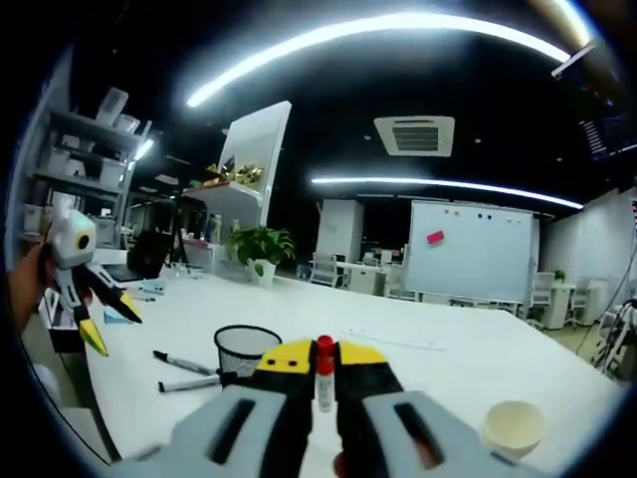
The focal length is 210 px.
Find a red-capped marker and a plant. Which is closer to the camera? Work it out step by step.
Red-capped marker: pixel (323, 344), depth ~ 10.1 cm
Plant: pixel (260, 243), depth ~ 97.4 cm
Comparison: 10.1 < 97.4
Closer to the camera: red-capped marker
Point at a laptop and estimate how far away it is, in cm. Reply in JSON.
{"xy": [151, 256], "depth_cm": 70.0}
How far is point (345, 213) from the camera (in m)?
5.814
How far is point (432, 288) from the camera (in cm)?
117.3
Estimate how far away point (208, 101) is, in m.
2.183
